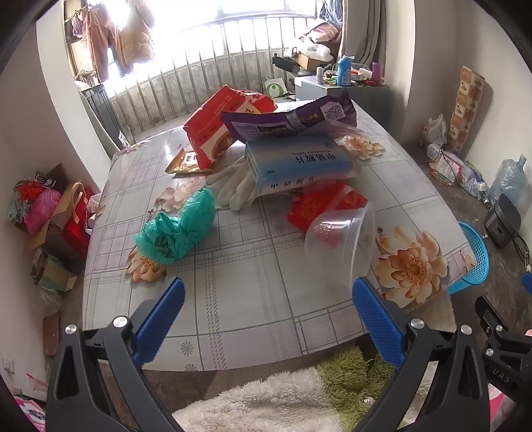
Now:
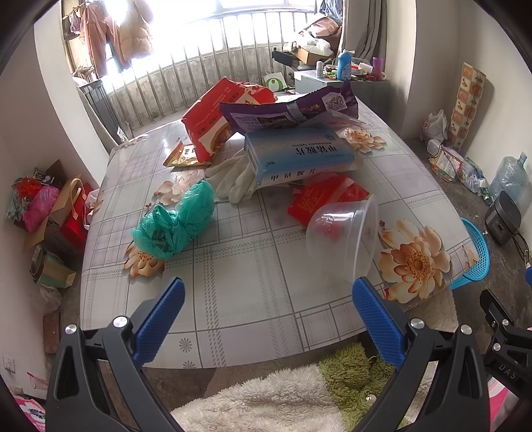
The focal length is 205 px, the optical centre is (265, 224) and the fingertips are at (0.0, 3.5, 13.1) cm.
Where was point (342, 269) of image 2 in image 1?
[340, 275]
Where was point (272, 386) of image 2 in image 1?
[271, 388]
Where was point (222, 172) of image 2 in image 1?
[223, 180]
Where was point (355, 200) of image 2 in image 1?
[353, 207]
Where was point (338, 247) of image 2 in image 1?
[336, 254]
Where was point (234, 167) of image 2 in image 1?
[234, 174]
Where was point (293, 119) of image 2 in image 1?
[292, 128]
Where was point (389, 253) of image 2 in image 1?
[386, 258]
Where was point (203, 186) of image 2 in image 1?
[205, 193]
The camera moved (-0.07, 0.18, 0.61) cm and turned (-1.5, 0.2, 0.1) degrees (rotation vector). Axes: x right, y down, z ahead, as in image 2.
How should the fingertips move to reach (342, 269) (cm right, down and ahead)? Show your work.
Same point in image 1: (340, 275)
Lens distortion: small
With the camera's turn undone = (340, 275) rotated by (1.5, -0.2, -0.1) degrees = (339, 269)
Parallax in x = 339 − 342 = -3 px, too small to triangulate
Depth by eye ≈ 15.1 cm
Right of the camera ≈ 6.1 cm
Down from the camera ≈ 3.6 cm
Offset = (right, down, depth) − fingertips = (6.1, 3.6, 15.1) − (0.0, 3.5, 13.1) = (6.1, 0.1, 2.0) cm
Between the fingers? no
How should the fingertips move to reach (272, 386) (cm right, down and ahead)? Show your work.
Same point in image 1: (271, 388)
Lens distortion: too large to triangulate
Depth by eye ≈ 13.7 cm
Right of the camera ≈ 0.6 cm
Down from the camera ≈ 14.3 cm
Offset = (right, down, depth) − fingertips = (0.6, 14.3, 13.7) − (0.0, 3.5, 13.1) = (0.6, 10.8, 0.6) cm
Between the fingers? no
